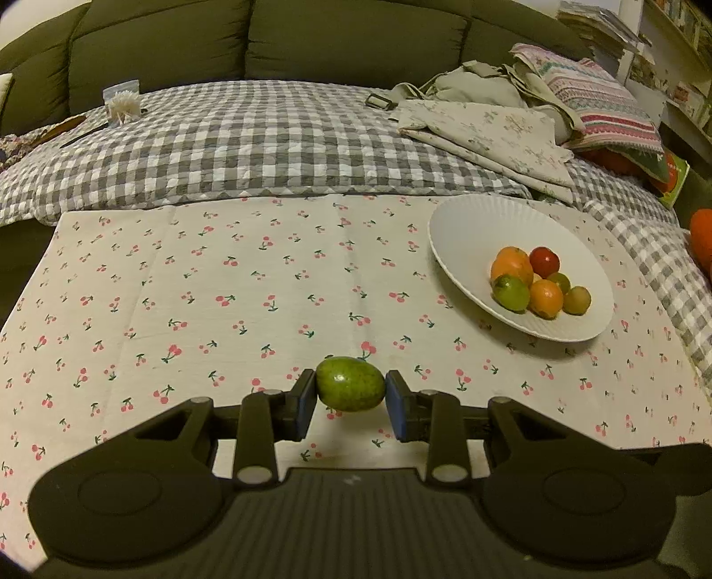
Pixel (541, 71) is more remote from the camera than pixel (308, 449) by 13.5 inches.
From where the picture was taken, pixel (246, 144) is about 14.5 inches away.
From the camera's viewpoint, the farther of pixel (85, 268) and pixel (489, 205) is pixel (489, 205).
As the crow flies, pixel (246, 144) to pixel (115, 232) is 7.7 inches.
